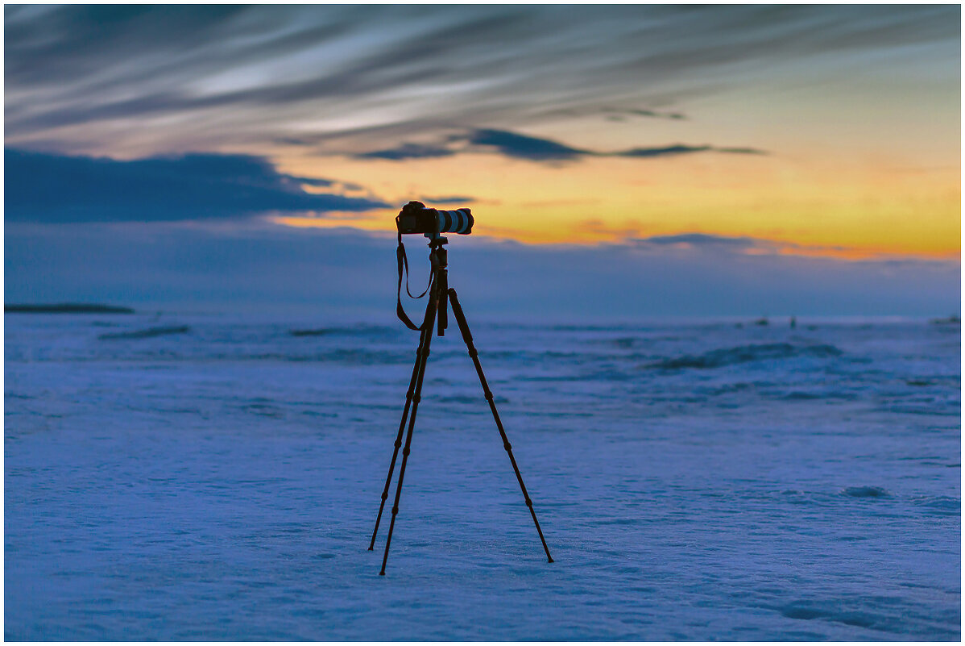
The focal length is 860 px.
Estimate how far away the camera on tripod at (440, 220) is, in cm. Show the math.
Endpoints: (396, 218), (473, 219)
Real size ≈ 39.2 cm
Size in pixels = sqrt((473 - 396)^2 + (219 - 218)^2) = 77 px
Distance from the camera = focal length * real size / size in pixels = 860 * 39.2 / 77 = 437.8 cm
